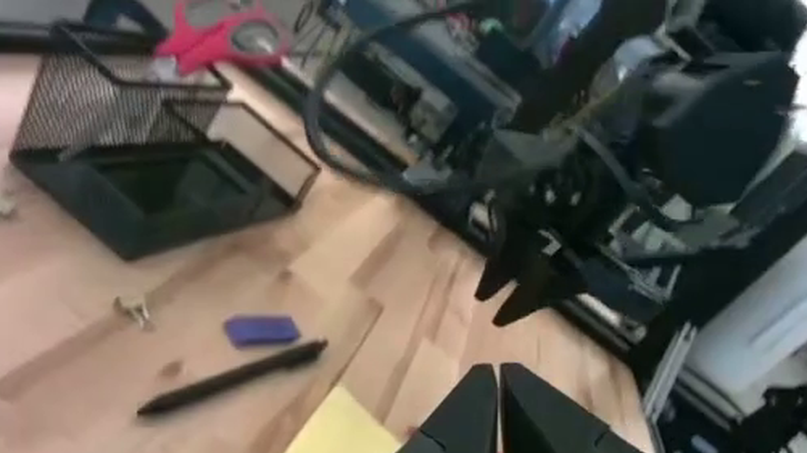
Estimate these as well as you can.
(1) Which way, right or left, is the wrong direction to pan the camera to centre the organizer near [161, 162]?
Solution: Right
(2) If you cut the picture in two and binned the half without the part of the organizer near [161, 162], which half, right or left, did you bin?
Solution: Right
